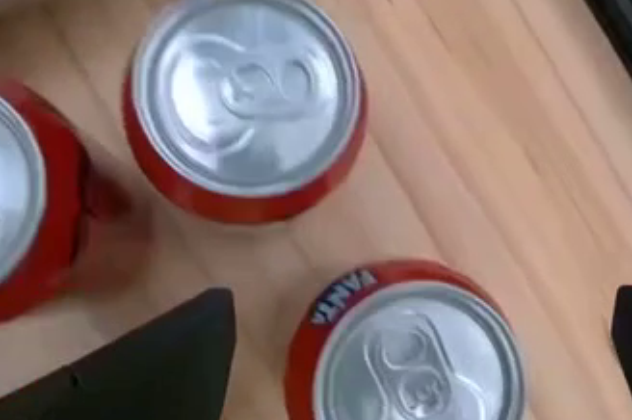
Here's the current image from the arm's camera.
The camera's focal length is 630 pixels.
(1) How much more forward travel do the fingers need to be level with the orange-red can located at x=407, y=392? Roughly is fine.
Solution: About 3 centimeters, forward only.
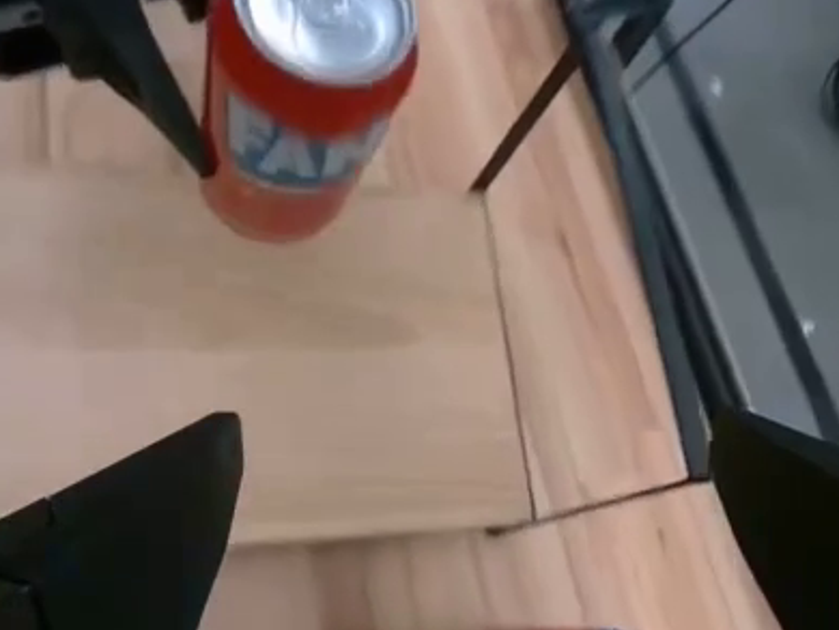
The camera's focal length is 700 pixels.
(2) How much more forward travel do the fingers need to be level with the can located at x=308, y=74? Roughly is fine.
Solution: About 11 centimeters, forward only.
